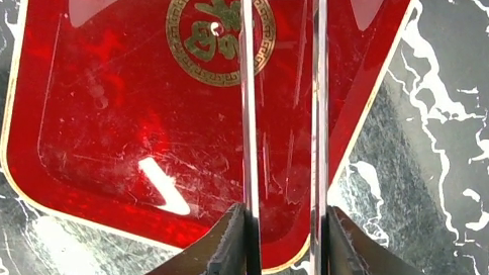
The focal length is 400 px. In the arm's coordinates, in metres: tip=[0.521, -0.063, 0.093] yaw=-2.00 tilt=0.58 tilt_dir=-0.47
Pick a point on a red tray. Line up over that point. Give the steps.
Red tray: pixel (121, 135)
Going straight down, the gripper lands at: (284, 158)
Gap right in the image ≈ -0.089 m
Gap up in the image ≈ 0.014 m
Image right, in the arm's axes = (cos(yaw), sin(yaw)) = (cos(-2.00), sin(-2.00)) = (-0.416, -0.909)
Image up, in the arm's axes = (-sin(yaw), cos(yaw)) = (0.909, -0.416)
Move = gap right × image right + gap up × image up = -0.089 × (-0.416, -0.909) + 0.014 × (0.909, -0.416) = (0.050, 0.075) m
New position = tip + move = (0.521, -0.063) + (0.050, 0.075) = (0.571, 0.012) m
Length of the move = √(0.050² + 0.075²) = 0.090 m
Lined up before moving (within 0.02 m)? 0.090 ≥ 0.02, so no
